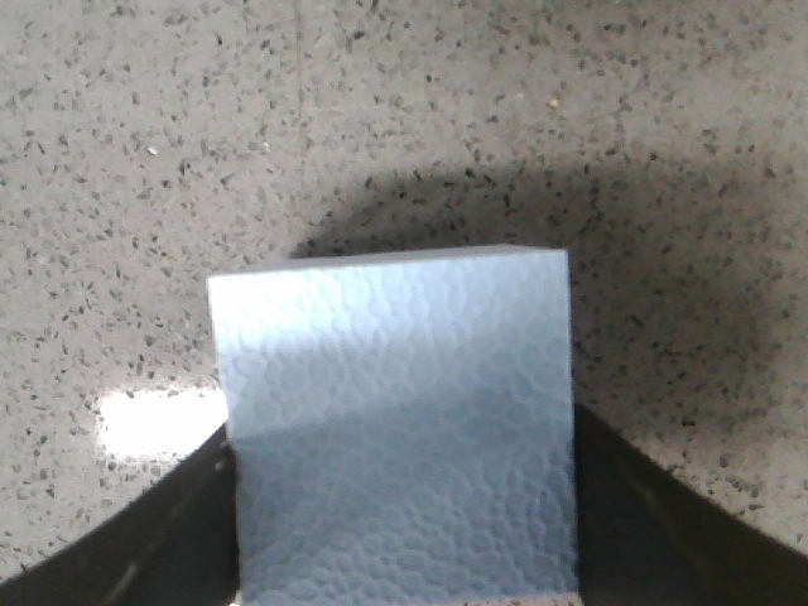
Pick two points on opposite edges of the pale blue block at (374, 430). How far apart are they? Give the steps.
Real span ~ 5.6 cm
Endpoints: (232, 441), (571, 416)
Span in the image = sqrt((571 - 232)**2 + (441 - 416)**2) = 340 px
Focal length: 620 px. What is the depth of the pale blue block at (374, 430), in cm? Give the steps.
Distance from the camera = focal length * real span / span in the image = 620 * 5.6 / 340 = 10.2 cm
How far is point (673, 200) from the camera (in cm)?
16.1
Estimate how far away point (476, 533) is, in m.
0.105
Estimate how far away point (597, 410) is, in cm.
16.6
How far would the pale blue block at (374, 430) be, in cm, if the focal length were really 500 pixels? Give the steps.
Distance from the camera = focal length * real span / span in the image = 500 * 5.6 / 340 = 8.2 cm
